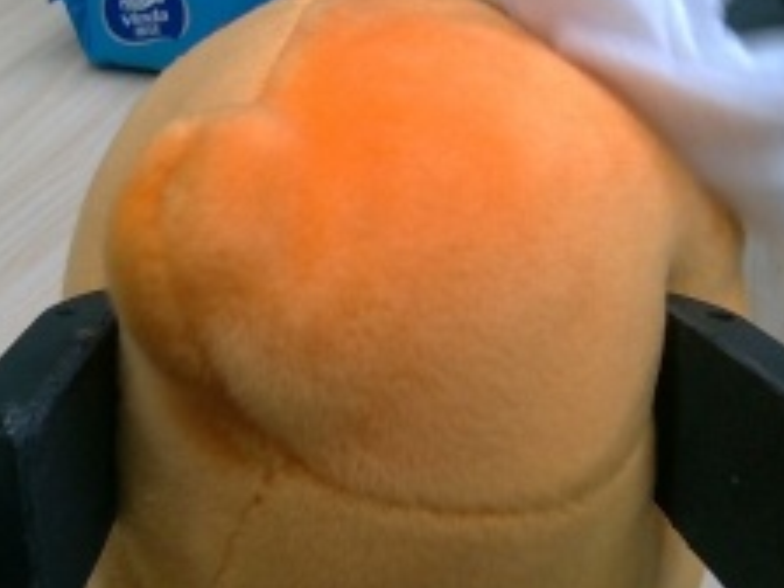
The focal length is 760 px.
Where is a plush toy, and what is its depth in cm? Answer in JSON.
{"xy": [379, 327], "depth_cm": 6.7}
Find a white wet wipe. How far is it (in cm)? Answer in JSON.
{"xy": [698, 61], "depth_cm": 8.8}
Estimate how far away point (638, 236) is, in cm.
7.4
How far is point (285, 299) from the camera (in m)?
0.07
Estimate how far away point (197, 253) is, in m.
0.07
